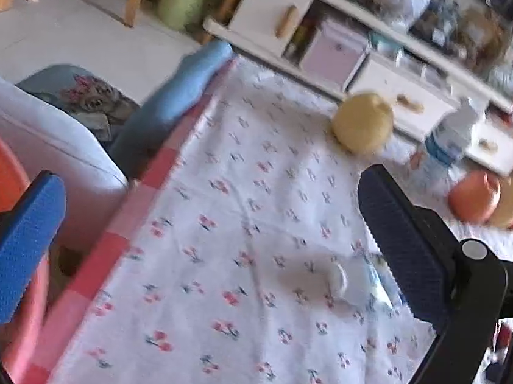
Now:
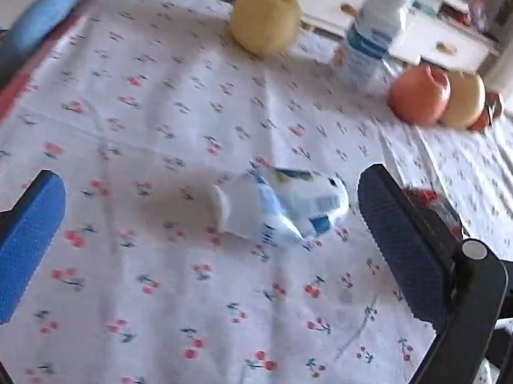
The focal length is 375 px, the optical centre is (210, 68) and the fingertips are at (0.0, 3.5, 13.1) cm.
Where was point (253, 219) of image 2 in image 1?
[363, 291]
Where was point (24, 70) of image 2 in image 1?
[171, 144]
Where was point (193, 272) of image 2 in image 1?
[316, 329]
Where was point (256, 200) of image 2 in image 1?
[366, 276]
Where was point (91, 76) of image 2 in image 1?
[229, 159]
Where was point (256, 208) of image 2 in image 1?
[365, 283]
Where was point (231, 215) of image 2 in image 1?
[348, 287]
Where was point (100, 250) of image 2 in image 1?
[250, 308]
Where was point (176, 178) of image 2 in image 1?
[302, 255]
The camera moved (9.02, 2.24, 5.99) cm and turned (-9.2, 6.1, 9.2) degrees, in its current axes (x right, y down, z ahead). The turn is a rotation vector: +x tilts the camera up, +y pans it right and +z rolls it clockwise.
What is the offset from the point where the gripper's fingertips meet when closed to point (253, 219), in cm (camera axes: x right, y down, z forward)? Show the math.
Match in image 1: (363, 291)
Lens distortion: too large to triangulate
Depth: about 21.6 cm
Right of the camera: about 2.7 cm
Down from the camera: about 9.3 cm
From the fingertips = (right, down, depth) - fingertips = (2.7, 9.3, 21.6) - (0.0, 3.5, 13.1) = (2.7, 5.8, 8.5) cm
Between the fingers? no
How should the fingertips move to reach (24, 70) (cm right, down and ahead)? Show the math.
Match in image 1: (171, 144)
Lens distortion: too large to triangulate
Depth: about 28.8 cm
Right of the camera: about -15.7 cm
Down from the camera: about 0.2 cm
From the fingertips = (right, down, depth) - fingertips = (-15.7, 0.2, 28.8) - (0.0, 3.5, 13.1) = (-15.7, -3.3, 15.7) cm
Between the fingers? no
